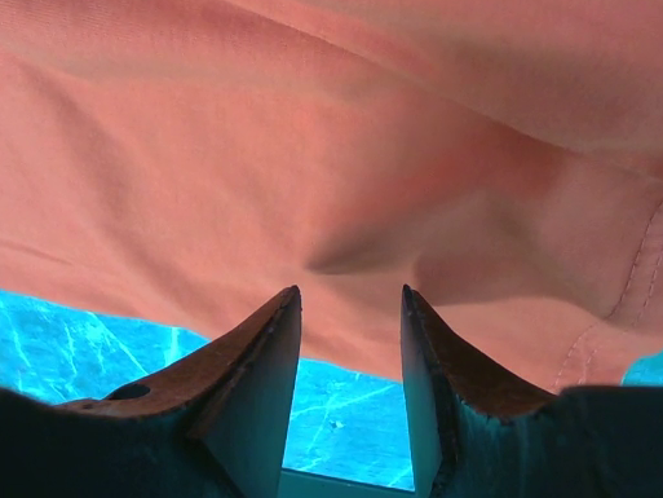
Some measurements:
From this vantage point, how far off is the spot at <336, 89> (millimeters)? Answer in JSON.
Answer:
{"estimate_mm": 115}
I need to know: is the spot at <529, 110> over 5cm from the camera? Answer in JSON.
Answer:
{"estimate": true}
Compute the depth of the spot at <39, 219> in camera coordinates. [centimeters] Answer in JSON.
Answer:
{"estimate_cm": 17.9}
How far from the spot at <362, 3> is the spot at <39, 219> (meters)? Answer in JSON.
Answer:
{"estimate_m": 0.137}
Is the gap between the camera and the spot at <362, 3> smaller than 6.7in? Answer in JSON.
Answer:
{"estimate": true}
